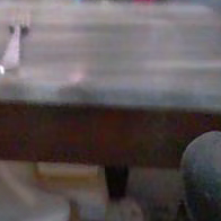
d(the fork at pixel (x=13, y=43), the spot at (x=84, y=78)):
9.8 centimetres
extra camera distance the fork at pixel (x=13, y=43) compared to the spot at (x=38, y=87):
7.2 centimetres
deeper object, the spot at (x=14, y=191) vs the spot at (x=84, y=78):
the spot at (x=14, y=191)
the spot at (x=104, y=194) depth (from camera):
95.6 centimetres
